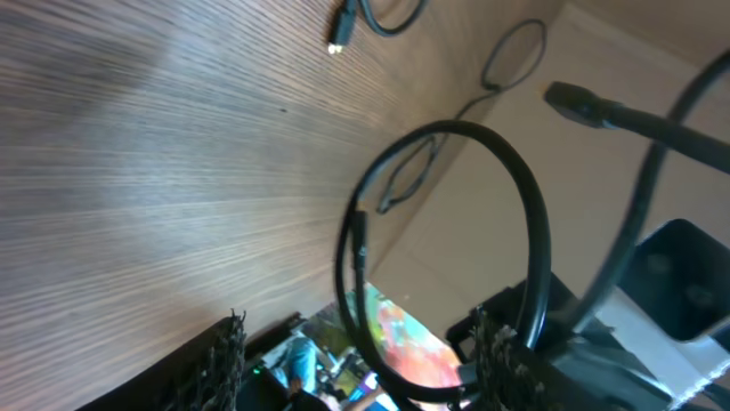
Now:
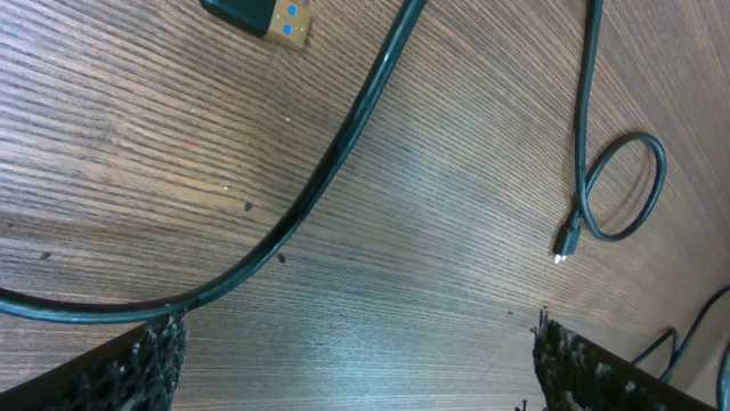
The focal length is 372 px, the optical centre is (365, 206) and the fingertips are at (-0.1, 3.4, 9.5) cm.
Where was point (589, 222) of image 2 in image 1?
[365, 10]
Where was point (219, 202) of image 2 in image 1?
out of view
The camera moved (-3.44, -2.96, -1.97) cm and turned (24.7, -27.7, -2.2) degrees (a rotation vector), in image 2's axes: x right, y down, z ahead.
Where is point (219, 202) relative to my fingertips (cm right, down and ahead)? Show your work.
In image 1: out of view, so can't triangulate
Depth by eye ≈ 13.3 cm
Right of the camera = (x − centre x) × depth ÷ focal length = (219 − 365) × 13.3 ÷ 372 = -5.2 cm
Down from the camera = (y − centre y) × depth ÷ focal length = (202 − 206) × 13.3 ÷ 372 = -0.1 cm
Offset = (right, down, depth) − fingertips = (-5.2, -0.1, 13.3) − (-0.1, 3.4, 9.5) = (-5.1, -3.5, 3.8) cm
Would closing now pinch that exact spot? no
